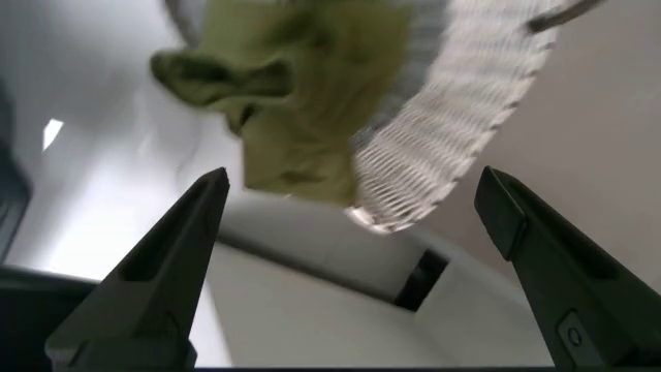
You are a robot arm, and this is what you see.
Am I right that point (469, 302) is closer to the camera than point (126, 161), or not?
no
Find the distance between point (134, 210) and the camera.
about 649 mm
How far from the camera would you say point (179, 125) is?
about 627 mm
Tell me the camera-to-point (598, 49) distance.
about 764 mm
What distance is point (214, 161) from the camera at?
about 683 mm
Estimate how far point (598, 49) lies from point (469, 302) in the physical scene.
about 712 mm
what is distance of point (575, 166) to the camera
about 727 mm
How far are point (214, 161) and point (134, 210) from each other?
about 178 mm
